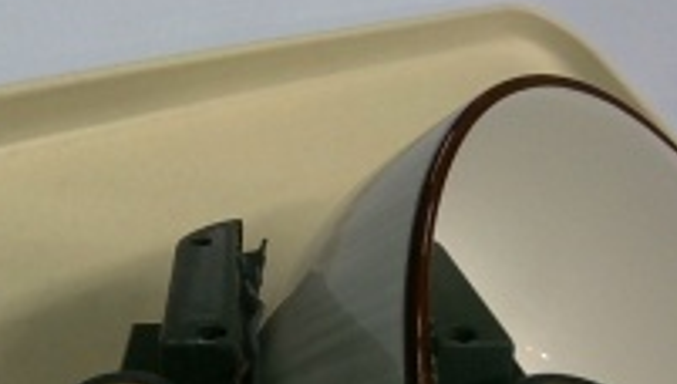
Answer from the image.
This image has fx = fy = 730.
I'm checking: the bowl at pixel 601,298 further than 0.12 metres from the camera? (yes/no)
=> yes
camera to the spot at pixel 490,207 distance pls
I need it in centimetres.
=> Close to 17.4 centimetres.
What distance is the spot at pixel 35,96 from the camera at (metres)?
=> The depth is 0.156 metres.
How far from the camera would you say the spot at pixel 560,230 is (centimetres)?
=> About 18.1 centimetres from the camera.
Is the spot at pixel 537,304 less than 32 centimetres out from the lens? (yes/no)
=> yes
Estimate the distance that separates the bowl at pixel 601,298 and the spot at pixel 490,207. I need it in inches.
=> It's about 1.5 inches.
